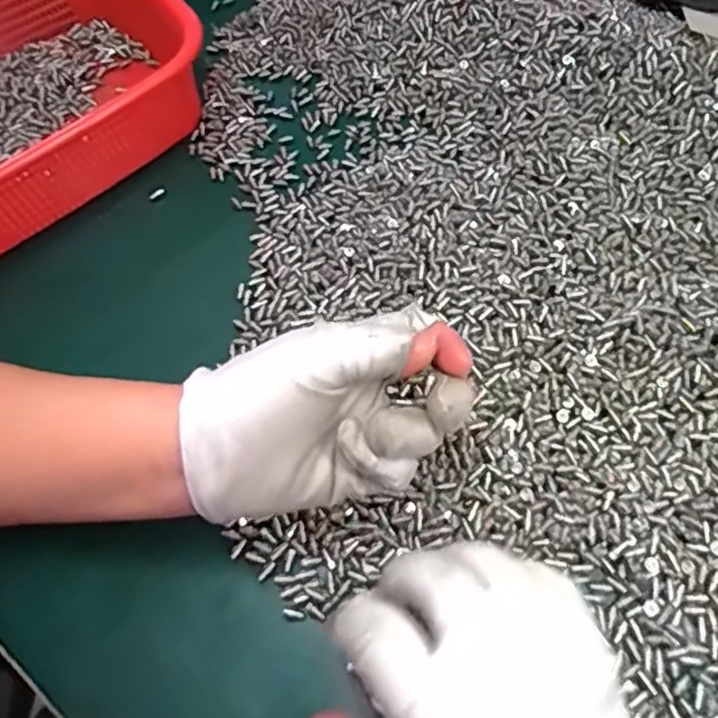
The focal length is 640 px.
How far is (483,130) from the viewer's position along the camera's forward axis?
1.353ft

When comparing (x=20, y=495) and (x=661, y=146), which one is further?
(x=661, y=146)

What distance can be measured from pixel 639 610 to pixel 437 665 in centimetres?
12.4

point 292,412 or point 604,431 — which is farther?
point 604,431

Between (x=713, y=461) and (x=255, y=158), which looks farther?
(x=255, y=158)

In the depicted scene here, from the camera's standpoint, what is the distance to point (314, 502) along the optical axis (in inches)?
11.15

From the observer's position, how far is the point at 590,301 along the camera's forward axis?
13.49 inches

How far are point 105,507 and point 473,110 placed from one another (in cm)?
32.3

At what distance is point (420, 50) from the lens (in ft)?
1.424

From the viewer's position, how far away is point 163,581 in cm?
32.8

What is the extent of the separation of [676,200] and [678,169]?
2.1 centimetres

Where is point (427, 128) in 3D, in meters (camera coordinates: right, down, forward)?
(0.049, -0.163, 0.425)

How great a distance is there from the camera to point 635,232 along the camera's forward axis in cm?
36.1

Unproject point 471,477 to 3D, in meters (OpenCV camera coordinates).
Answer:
(0.057, 0.054, 0.321)

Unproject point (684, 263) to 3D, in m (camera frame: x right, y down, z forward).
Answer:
(0.190, -0.057, 0.354)

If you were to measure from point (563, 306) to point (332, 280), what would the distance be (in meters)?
0.135

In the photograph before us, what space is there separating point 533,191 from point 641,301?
0.095 meters

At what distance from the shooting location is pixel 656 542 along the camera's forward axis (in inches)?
11.90

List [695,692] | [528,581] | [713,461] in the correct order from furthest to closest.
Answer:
[713,461], [695,692], [528,581]

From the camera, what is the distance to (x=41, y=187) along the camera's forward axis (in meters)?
0.387

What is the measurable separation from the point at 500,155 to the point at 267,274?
0.170 meters

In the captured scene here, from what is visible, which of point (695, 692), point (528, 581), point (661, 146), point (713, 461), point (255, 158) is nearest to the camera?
point (528, 581)

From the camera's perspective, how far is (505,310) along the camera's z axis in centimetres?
35.1
